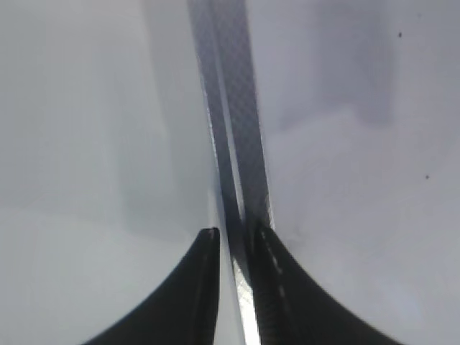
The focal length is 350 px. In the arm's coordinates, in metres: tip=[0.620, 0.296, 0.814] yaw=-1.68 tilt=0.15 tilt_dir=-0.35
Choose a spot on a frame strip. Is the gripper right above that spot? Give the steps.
Frame strip: at (231, 108)
Where the gripper would land: (237, 260)
Gap right in the picture ≈ -0.002 m
Gap up in the picture ≈ 0.052 m
Picture right, in the arm's axes = (cos(yaw), sin(yaw)) = (cos(-1.68), sin(-1.68)) = (-0.109, -0.994)
Picture up, in the arm's axes = (-sin(yaw), cos(yaw)) = (0.994, -0.109)
Move = gap right × picture right + gap up × picture up = -0.002 × (-0.109, -0.994) + 0.052 × (0.994, -0.109) = (0.052, -0.004) m
New position = tip + move = (0.620, 0.296) + (0.052, -0.004) = (0.672, 0.292) m
Distance to move = √(0.052² + (-0.004)²) = 0.052 m
Lined up (within 0.02 m)? 0.052 ≥ 0.02, so no
